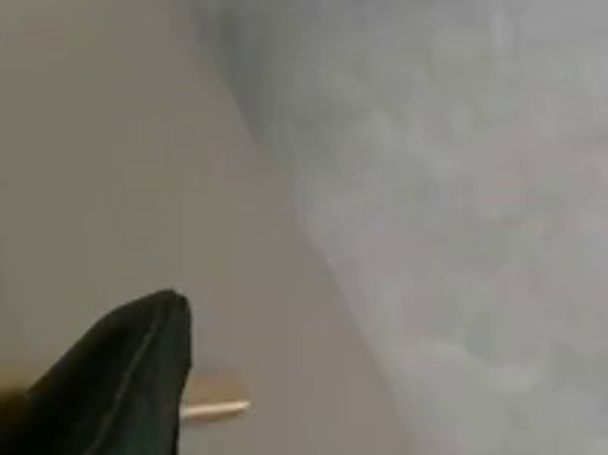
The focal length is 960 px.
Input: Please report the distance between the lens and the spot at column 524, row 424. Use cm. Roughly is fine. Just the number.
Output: 71
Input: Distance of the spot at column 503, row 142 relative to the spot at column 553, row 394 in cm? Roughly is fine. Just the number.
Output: 20
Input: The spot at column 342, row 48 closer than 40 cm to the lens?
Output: nope
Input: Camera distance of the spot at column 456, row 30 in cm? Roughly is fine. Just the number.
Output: 78
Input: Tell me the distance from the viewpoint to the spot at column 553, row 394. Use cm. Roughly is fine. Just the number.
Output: 71
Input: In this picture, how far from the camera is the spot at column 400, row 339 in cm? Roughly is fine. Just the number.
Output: 74
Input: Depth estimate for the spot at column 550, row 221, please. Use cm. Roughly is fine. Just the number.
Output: 74
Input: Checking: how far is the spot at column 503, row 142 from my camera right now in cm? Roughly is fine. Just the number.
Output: 76
